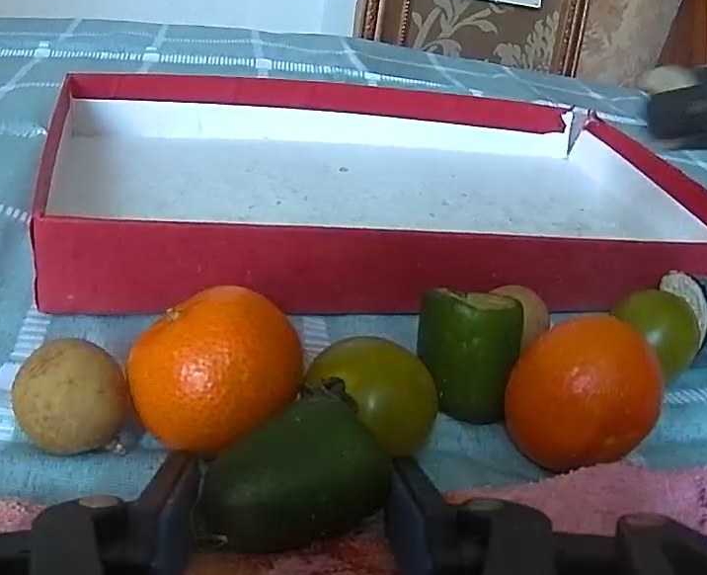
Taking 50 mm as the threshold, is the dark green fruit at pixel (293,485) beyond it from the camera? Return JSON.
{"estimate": true}
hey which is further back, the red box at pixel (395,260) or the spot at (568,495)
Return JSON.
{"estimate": "red box at pixel (395,260)"}
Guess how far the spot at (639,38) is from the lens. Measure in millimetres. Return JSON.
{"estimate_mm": 1234}
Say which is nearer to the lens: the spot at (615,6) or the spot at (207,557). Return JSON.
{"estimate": "spot at (207,557)"}
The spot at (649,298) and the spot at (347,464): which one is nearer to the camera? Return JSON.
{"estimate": "spot at (347,464)"}
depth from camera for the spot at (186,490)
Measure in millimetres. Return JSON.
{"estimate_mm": 126}
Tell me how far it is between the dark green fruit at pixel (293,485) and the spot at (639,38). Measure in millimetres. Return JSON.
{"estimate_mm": 1324}
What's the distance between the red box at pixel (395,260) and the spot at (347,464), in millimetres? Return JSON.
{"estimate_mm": 110}
